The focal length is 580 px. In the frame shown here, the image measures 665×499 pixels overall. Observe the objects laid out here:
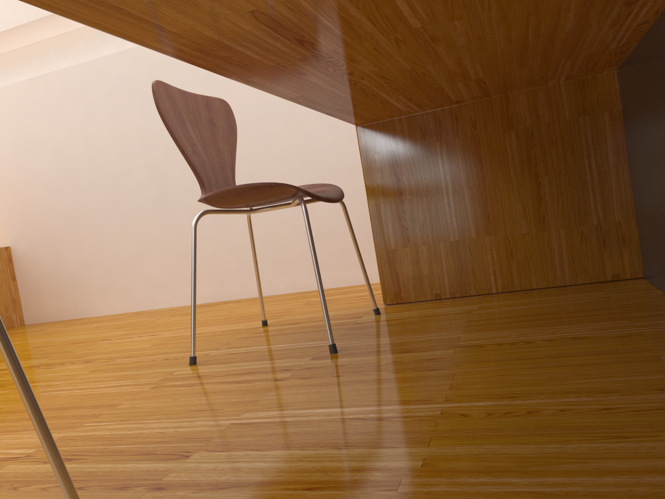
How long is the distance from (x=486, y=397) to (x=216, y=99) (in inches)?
46.6

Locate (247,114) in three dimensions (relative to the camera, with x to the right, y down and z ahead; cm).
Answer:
(-37, -58, 249)

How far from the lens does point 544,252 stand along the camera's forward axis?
162 cm

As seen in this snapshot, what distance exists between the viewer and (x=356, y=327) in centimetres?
151

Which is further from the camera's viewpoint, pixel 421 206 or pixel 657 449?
pixel 421 206

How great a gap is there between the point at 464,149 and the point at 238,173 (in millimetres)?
1178

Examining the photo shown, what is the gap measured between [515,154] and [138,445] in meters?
1.23

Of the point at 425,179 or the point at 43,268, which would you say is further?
the point at 43,268

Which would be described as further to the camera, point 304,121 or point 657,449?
point 304,121

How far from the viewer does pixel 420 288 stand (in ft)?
5.71

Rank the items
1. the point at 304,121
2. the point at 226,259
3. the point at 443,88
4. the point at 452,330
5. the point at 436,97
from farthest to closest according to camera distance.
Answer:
the point at 226,259 > the point at 304,121 > the point at 436,97 > the point at 443,88 > the point at 452,330

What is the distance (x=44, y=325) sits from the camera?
2.83 metres

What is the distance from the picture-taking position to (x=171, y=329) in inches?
78.8

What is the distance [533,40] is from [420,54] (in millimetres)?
221

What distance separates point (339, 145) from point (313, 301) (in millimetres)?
677

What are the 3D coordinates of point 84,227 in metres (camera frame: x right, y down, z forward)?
(-1.22, -0.11, 2.82)

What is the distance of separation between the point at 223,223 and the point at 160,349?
101cm

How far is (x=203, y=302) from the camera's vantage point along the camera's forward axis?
8.70 feet

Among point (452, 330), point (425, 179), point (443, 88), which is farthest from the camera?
point (425, 179)

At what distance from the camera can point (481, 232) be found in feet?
5.47

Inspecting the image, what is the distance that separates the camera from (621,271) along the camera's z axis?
5.12 feet

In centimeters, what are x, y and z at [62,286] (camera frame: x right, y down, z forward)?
(-136, 19, 290)

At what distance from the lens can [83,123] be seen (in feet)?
9.05
